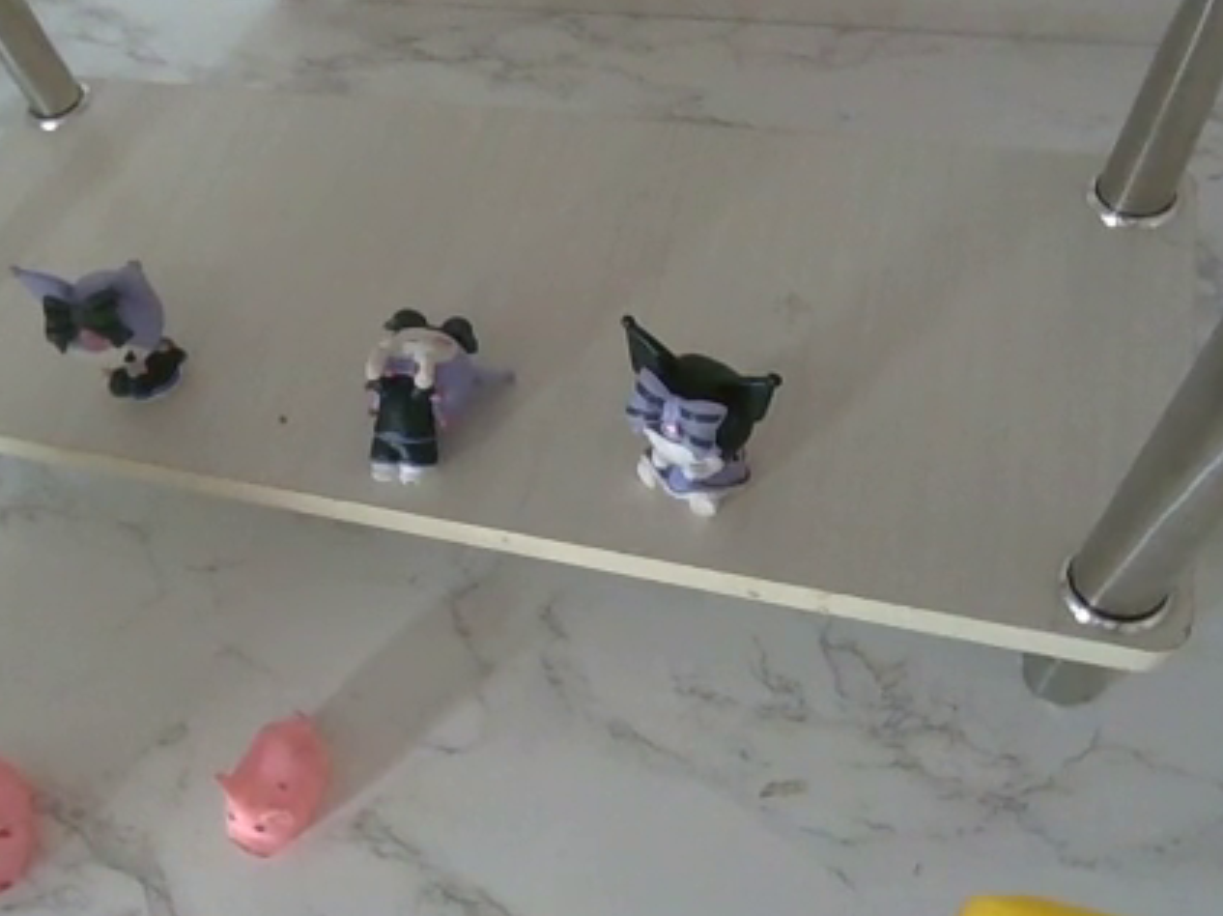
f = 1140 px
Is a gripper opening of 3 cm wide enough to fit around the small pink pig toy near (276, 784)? no
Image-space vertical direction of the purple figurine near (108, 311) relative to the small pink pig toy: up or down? up
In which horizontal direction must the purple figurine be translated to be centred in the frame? right
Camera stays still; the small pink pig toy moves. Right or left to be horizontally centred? right
